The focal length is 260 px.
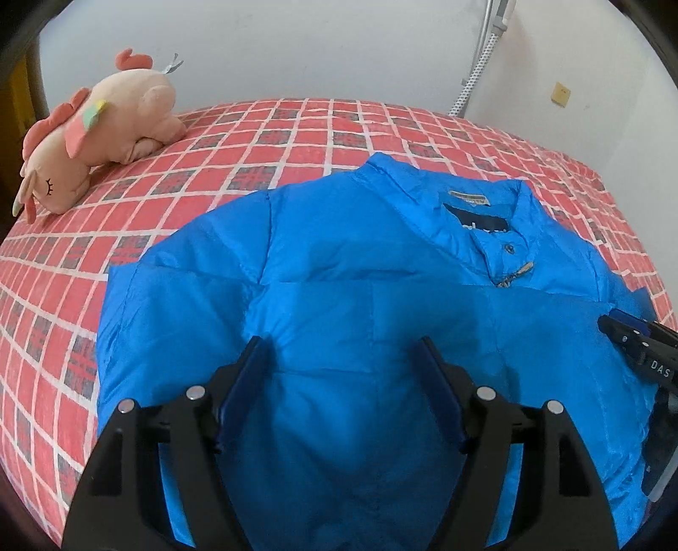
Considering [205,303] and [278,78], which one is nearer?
[205,303]

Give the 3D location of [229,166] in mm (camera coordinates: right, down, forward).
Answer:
(-118, -118, 239)

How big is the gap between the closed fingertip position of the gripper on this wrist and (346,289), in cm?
3.0

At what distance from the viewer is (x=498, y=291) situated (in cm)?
14.6

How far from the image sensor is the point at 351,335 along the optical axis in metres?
0.123

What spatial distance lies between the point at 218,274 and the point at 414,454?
0.433 feet

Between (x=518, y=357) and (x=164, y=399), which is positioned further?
(x=518, y=357)

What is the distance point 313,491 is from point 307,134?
1.119ft

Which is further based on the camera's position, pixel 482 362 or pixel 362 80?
pixel 362 80

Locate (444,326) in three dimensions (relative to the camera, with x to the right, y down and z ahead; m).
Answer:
(0.055, 0.026, 0.130)

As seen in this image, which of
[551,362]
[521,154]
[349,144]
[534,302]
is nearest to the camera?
[551,362]

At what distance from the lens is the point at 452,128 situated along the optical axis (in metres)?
0.364

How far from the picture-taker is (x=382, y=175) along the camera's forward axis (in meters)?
0.194

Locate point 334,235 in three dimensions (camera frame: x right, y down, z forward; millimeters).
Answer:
(-4, -26, 157)

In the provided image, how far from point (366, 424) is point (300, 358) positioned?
43 millimetres

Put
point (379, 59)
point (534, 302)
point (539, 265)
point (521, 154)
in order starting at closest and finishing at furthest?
point (534, 302) < point (539, 265) < point (521, 154) < point (379, 59)

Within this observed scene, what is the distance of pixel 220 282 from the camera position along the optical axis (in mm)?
127

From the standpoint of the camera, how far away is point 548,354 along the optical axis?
0.391 feet

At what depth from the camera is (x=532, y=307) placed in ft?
0.460

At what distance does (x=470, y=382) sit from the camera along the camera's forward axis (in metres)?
0.080

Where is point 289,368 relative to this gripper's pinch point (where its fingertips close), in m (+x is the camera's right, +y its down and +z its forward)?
(-0.023, 0.007, -0.017)

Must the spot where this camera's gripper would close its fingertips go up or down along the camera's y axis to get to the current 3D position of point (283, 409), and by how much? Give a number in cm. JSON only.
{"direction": "down", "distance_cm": 2.2}

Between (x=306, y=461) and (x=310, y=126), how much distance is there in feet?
1.167

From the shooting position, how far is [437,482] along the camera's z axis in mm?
82

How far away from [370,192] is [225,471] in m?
0.190

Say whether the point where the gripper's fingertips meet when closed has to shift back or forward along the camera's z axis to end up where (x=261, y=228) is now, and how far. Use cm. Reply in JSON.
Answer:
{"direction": "forward", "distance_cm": 2.3}
